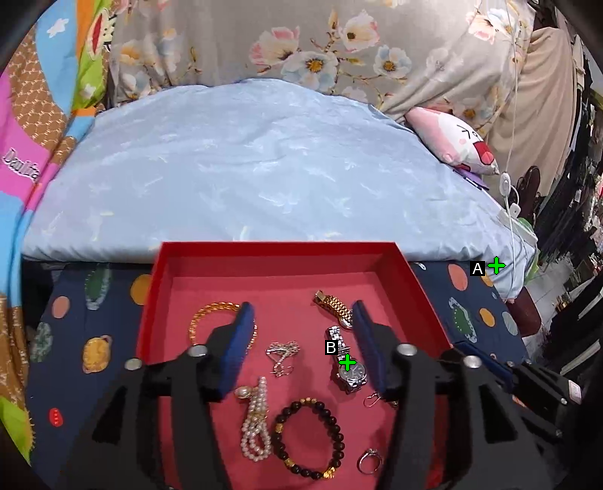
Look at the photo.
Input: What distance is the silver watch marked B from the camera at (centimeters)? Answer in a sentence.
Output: The range from the camera to the silver watch marked B is 17.3 cm.
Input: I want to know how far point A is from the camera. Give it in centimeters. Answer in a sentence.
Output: The z-distance from the camera to point A is 35.8 cm.
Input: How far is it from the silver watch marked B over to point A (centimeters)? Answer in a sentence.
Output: The 3D distance between the silver watch marked B and point A comes to 41.8 cm.
